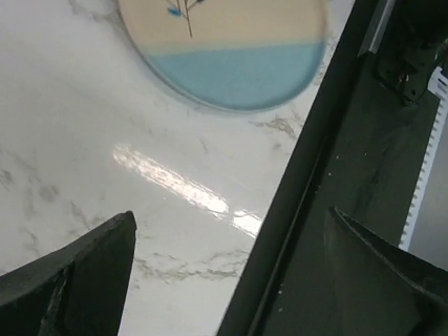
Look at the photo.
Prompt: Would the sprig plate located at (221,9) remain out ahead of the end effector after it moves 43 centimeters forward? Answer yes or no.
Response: No

